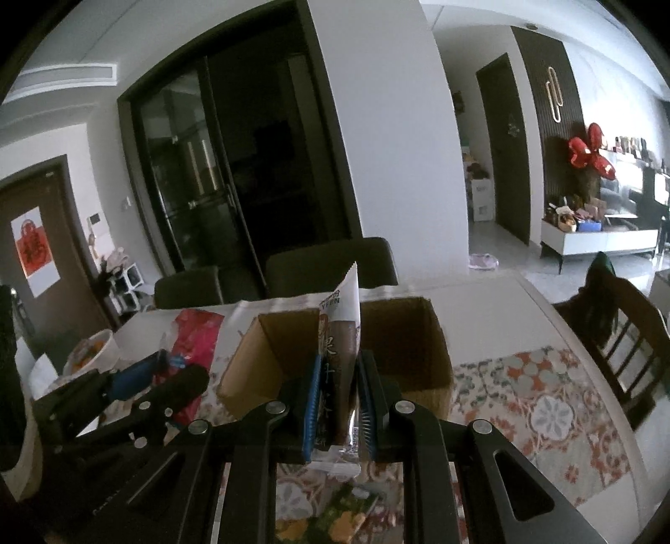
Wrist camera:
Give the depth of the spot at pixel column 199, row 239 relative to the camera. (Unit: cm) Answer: I'd say 167 cm.
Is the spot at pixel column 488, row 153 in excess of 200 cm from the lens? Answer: Yep
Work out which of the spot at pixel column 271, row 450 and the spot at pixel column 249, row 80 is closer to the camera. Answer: The spot at pixel column 271, row 450.
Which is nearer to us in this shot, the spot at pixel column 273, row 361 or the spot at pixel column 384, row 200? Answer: The spot at pixel column 273, row 361, by the look of it.
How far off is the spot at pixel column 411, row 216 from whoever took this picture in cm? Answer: About 130 cm.
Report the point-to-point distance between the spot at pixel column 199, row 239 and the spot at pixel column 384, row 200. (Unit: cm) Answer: About 132 cm apart.
